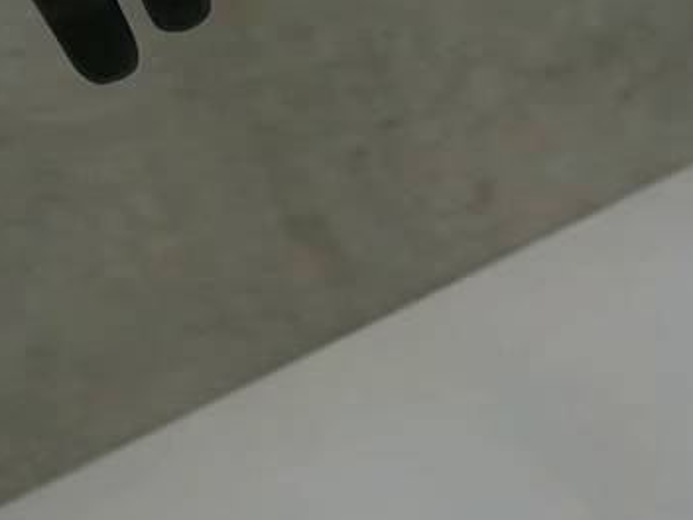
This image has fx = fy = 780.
Measured from the camera, the spot at 28,495 is 631 mm away.
Seen from the camera, the spot at 142,144 lies at a depth of 632 mm.
Relative to the camera, the spot at 189,424 sits at a depth of 654 mm.
The spot at 585,485 sits 393 mm from the camera.
Measured from the camera, the spot at 321,310 is 712 mm away.
